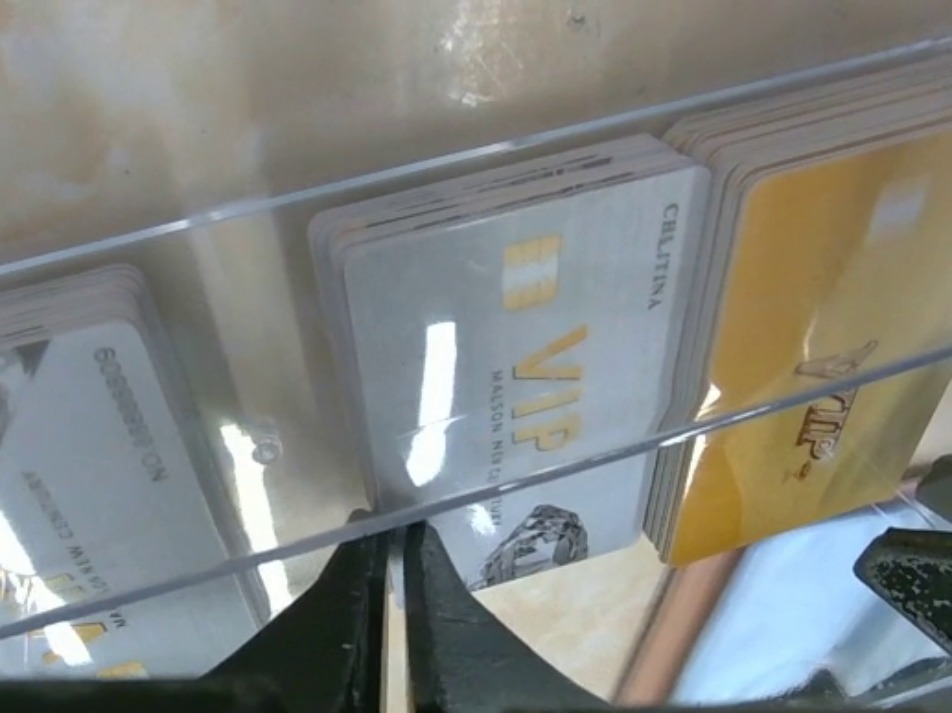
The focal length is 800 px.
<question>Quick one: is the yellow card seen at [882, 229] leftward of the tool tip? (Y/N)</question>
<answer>N</answer>
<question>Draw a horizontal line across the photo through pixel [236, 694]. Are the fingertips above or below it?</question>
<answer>above</answer>
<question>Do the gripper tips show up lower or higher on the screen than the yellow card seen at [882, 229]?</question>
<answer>lower</answer>
